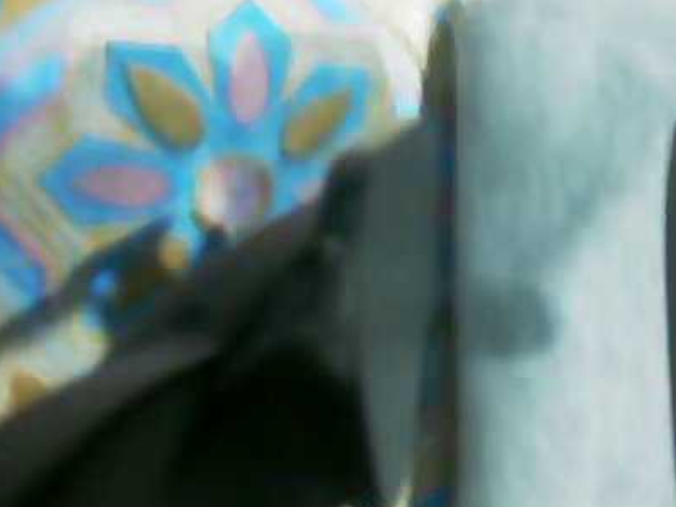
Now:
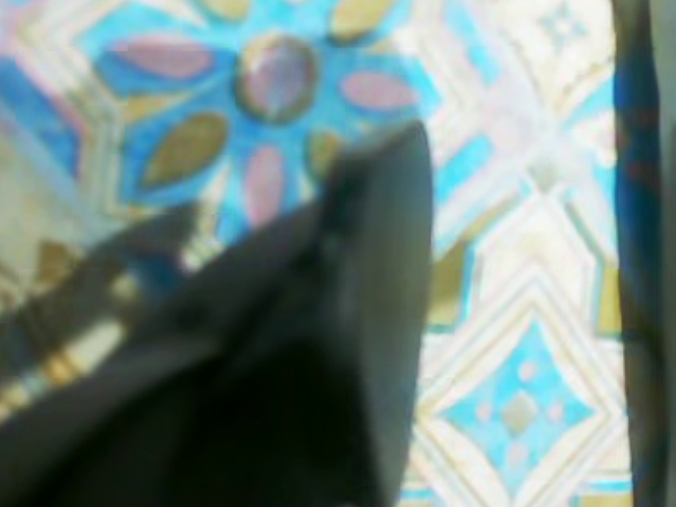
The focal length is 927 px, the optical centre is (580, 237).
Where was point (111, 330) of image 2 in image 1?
hidden
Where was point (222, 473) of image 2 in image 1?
on the gripper
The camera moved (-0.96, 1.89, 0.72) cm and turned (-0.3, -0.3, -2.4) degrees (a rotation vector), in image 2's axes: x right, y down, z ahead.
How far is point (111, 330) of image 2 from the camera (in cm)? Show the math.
Same point in image 1: hidden, so can't triangulate
Estimated depth ≈ 17.0 cm
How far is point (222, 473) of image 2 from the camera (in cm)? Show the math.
Same point in image 1: it moves with the camera, so can't triangulate
Estimated depth ≈ 8.3 cm
